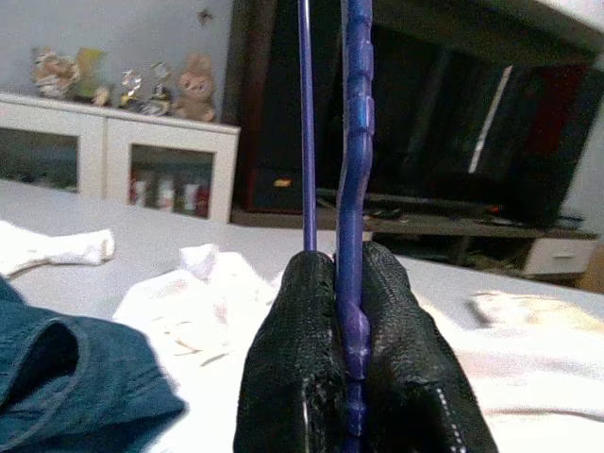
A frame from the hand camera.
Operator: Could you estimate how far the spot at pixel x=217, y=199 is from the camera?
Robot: About 48.9 inches.
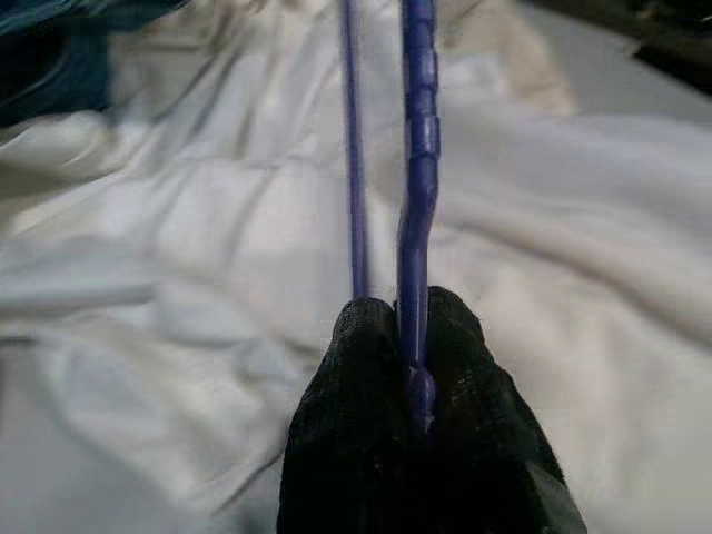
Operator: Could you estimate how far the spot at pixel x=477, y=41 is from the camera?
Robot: About 12.0 inches.
